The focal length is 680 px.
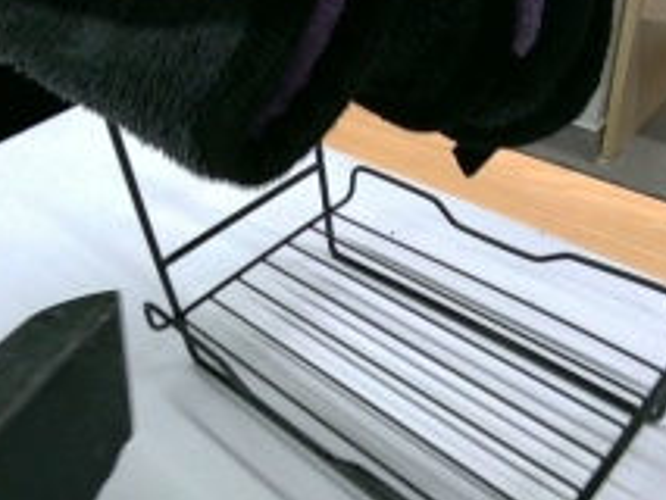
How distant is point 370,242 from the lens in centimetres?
41.1

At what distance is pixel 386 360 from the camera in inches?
13.28

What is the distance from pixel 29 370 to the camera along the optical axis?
7.3 centimetres

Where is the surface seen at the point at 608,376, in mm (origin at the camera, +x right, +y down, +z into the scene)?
(130, 60, 315)

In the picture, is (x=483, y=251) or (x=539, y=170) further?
(x=539, y=170)

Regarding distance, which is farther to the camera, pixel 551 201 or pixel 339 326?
pixel 551 201

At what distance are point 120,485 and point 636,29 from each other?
4.519ft

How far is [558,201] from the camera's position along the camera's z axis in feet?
1.477

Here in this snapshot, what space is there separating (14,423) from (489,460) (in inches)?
9.97

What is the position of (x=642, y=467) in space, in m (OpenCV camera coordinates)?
(0.130, 0.091, 0.277)

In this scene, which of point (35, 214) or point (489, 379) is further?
point (35, 214)

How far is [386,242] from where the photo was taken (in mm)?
409

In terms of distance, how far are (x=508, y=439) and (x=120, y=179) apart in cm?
33.6

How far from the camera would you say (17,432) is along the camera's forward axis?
6.7cm

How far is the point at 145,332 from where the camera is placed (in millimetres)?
371

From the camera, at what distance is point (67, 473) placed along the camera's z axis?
77 millimetres

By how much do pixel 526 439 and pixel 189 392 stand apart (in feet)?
0.531
